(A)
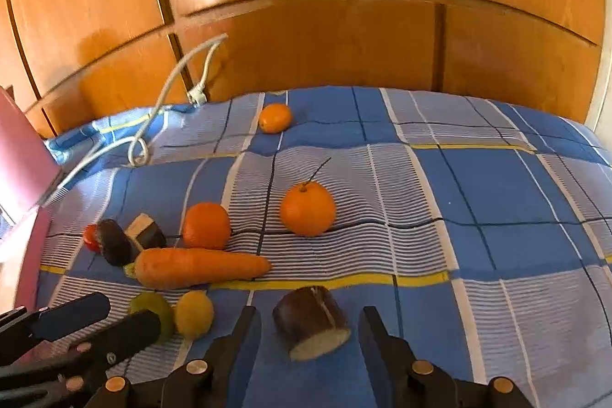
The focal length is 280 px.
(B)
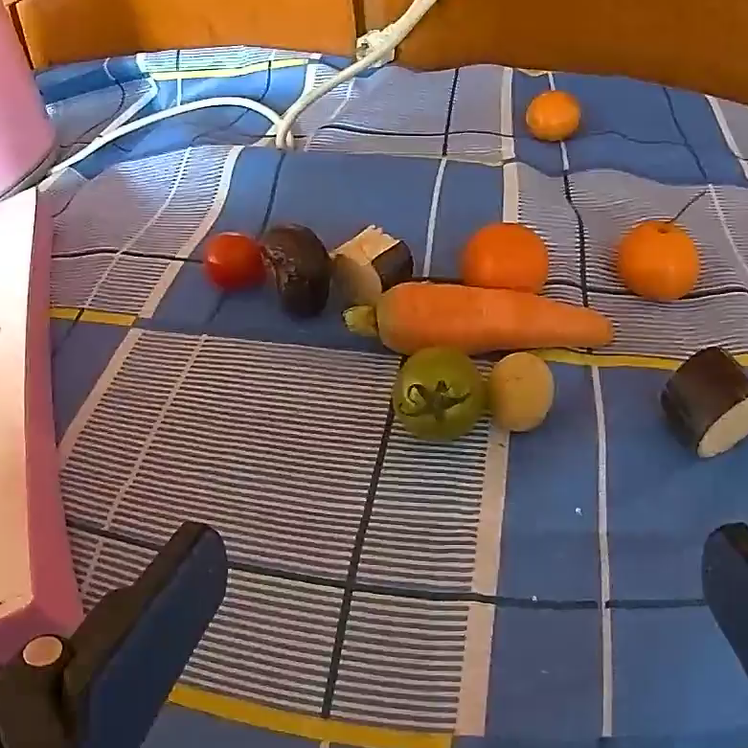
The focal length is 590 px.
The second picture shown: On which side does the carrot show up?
right
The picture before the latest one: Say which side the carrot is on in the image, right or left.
left
